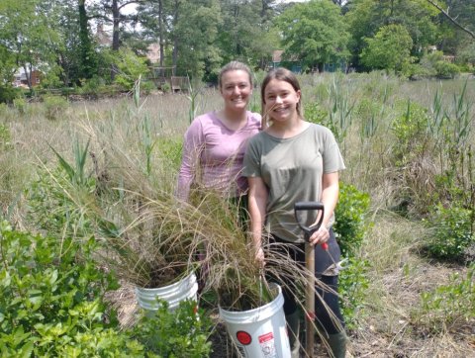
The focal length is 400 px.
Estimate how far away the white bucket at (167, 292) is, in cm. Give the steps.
Opposite edges: (137, 302), (198, 286)
Real size ≈ 28.5 cm
Size in the image = √((198 - 137)² + (302 - 286)²) = 63 px
Distance = focal length × real size / size in the image = 400 × 28.5 / 63 = 181.0 cm
